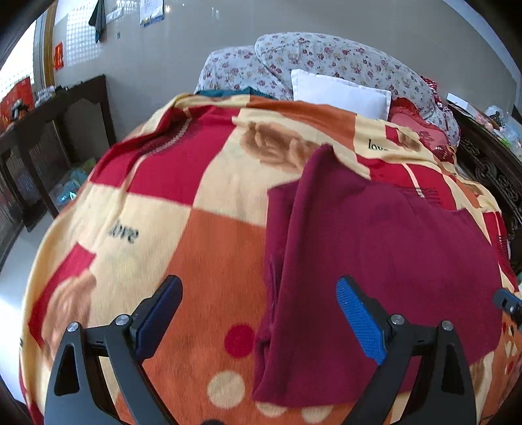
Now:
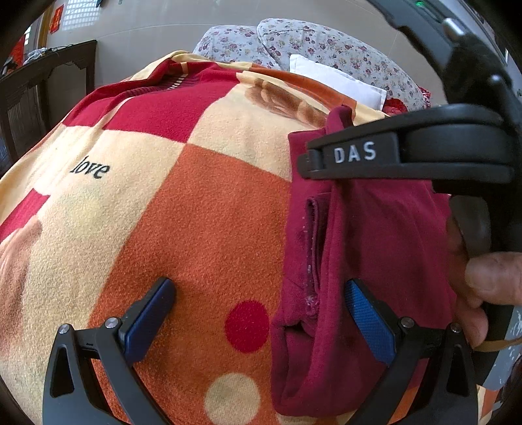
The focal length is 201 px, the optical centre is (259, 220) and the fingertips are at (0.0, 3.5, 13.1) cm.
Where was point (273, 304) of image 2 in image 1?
[257, 326]
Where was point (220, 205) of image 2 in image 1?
[219, 258]
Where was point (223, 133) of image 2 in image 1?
[219, 196]
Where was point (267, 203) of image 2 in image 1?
[255, 252]
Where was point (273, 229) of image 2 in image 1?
[259, 272]
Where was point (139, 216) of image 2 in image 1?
[164, 270]
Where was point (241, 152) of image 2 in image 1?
[234, 212]
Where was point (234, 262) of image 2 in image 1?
[230, 297]
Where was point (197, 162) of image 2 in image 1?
[201, 224]
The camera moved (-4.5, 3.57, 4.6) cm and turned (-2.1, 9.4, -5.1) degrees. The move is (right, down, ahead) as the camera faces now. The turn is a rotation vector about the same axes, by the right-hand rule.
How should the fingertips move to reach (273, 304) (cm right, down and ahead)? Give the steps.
In image 1: (257, 326)
Lens distortion: noticeable, but triangulation still works here
Corrected for the turn = (257, 326) rotated by (2.1, -9.4, 5.1) degrees = (215, 317)
Disparity in x = 215 - 273 = -58 px
Pixels from centre = 215 - 259 = -44 px
Depth = (focal length * move right - pixels from centre * move ahead) / disparity = (201 * (-4.5) - (-44) * 4.6) / (-58) = (-904.5 - (-202.4)) / (-58) = -702.1 / (-58) = 12.1 cm
Right of the camera: about 0.9 cm
Down from the camera: about 5.4 cm
Offset = (right, down, depth) - fingertips = (0.9, 5.4, 12.1) - (0.0, 3.5, 13.1) = (0.9, 1.9, -1.0) cm
Would closing now pinch that exact spot? maybe
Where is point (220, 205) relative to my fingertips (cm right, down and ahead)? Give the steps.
In image 1: (219, 258)
Lens distortion: small
Corrected for the turn = (219, 258) rotated by (2.1, -9.4, 5.1) degrees = (181, 247)
Disparity in y = 247 - 205 = 42 px
Pixels from centre = 247 - 220 = 27 px
Depth = (focal length * move down - pixels from centre * move ahead) / disparity = (201 * 3.57 - 27 * 4.6) / 42 = (717.57 - 124.2) / 42 = 593.37 / 42 = 14.1 cm
Right of the camera = (x - centre x) * depth / focal length = (220 - 259) * 14.1 / 201 = -2.7 cm
Down from the camera = (y - centre y) * depth / focal length = (205 - 220) * 14.1 / 201 = -1.1 cm
Offset = (right, down, depth) - fingertips = (-2.7, -1.1, 14.1) - (0.0, 3.5, 13.1) = (-2.7, -4.6, 1.0) cm
Would closing now pinch that exact spot? no
